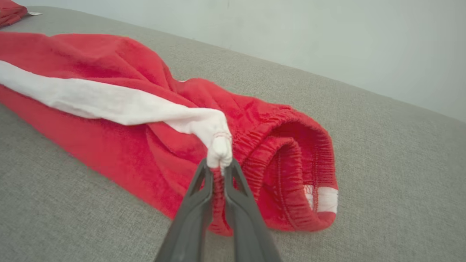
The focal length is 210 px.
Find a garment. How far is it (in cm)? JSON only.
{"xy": [92, 89], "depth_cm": 14.3}
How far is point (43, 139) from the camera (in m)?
0.170
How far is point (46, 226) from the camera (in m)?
0.131
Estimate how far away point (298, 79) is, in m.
0.302
